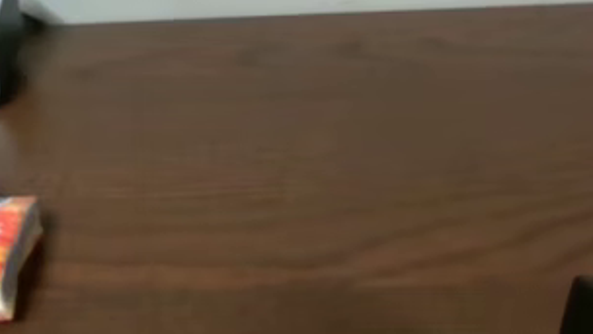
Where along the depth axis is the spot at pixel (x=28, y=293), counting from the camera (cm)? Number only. 31.6
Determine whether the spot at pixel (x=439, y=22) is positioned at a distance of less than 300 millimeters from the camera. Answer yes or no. no
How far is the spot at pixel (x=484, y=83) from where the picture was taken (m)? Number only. 0.494
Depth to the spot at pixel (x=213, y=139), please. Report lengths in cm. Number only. 42.9
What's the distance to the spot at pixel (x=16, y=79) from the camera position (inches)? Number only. 19.6
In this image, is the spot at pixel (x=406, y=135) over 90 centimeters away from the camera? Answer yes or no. no
